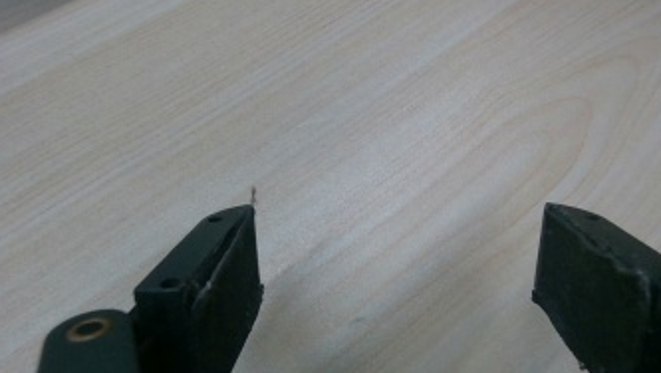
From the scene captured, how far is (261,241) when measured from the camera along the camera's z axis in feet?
0.412

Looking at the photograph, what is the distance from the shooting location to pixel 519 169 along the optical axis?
0.132 metres

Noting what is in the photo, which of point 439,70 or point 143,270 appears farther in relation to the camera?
point 439,70

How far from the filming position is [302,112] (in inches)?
5.69

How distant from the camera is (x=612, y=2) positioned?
6.39 inches

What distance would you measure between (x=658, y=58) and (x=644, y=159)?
46 millimetres

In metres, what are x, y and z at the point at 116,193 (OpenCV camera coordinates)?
(-0.064, 0.002, 0.134)

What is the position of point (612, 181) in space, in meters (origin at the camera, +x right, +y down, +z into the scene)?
(0.089, -0.002, 0.129)

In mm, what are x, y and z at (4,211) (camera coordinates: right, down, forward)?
(-95, 7, 133)

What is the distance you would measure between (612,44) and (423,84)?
75mm

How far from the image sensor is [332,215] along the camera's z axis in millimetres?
128

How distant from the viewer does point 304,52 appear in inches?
6.12

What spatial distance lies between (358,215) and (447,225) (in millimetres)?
27

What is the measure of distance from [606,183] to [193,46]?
0.146 m

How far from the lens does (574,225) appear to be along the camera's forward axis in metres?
0.080

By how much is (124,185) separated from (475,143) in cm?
11.0

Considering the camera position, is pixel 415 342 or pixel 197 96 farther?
pixel 197 96

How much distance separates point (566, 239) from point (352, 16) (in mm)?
116

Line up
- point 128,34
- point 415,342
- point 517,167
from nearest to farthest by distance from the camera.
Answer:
1. point 415,342
2. point 517,167
3. point 128,34

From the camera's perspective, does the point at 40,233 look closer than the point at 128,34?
Yes

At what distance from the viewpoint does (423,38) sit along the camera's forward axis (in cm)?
15.7

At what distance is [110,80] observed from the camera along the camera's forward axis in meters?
0.153

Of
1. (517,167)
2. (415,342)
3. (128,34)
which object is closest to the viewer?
(415,342)
